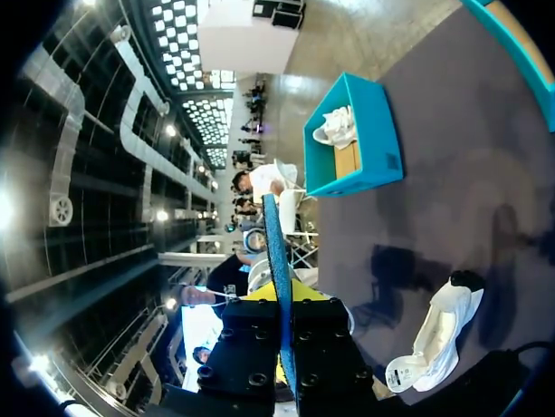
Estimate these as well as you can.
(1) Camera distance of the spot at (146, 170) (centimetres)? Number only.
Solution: 520.3
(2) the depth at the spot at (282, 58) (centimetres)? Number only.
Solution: 431.2
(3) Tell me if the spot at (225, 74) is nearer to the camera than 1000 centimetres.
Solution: Yes.
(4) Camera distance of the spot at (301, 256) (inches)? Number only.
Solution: 115.7
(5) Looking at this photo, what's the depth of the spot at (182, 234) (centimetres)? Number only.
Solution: 711.2
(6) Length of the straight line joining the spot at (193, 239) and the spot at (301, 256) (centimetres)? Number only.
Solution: 573.9
